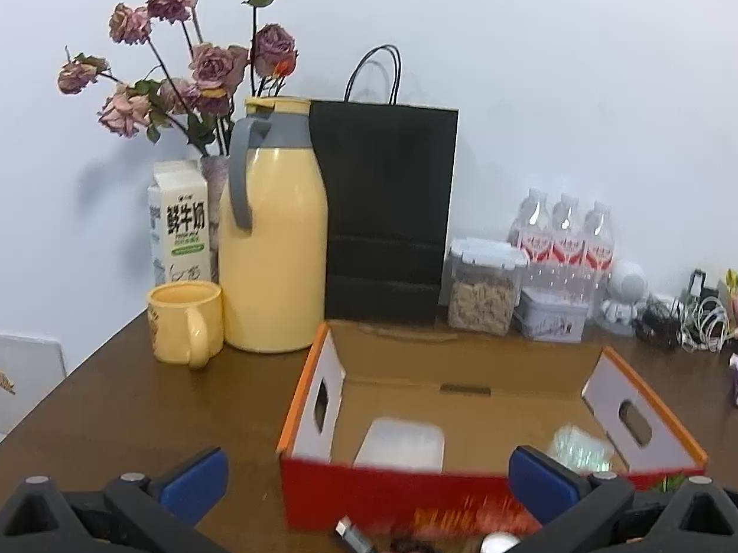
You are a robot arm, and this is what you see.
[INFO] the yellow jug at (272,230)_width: 5.2 in.
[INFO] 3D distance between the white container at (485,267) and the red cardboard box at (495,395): 8.6 in.
